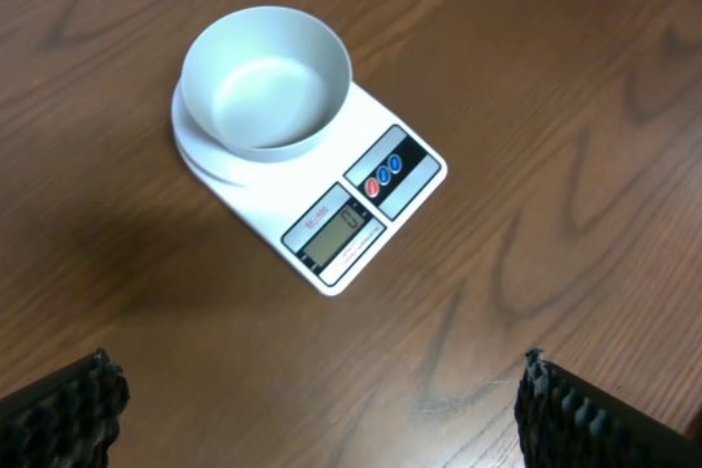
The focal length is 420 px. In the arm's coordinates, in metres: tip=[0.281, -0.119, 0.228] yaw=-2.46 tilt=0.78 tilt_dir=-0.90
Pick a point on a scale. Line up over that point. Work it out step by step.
Scale: at (325, 202)
Spot straight below the gripper: (318, 377)
Offset right in the image ≈ 0.003 m
Offset up in the image ≈ 0.133 m
Image right, in the arm's axes = (cos(yaw), sin(yaw)) = (cos(-2.46), sin(-2.46)) = (-0.777, -0.630)
Image up, in the arm's axes = (-sin(yaw), cos(yaw)) = (0.630, -0.777)
Move = offset right × image right + offset up × image up = 0.003 × (-0.777, -0.630) + 0.133 × (0.630, -0.777) = (0.081, -0.105) m
New position = tip + move = (0.281, -0.119) + (0.081, -0.105) = (0.362, -0.224) m
Length of the move = √(0.081² + (-0.105)²) = 0.133 m
Already lined up (within 0.02 m)? 0.133 ≥ 0.02, so no
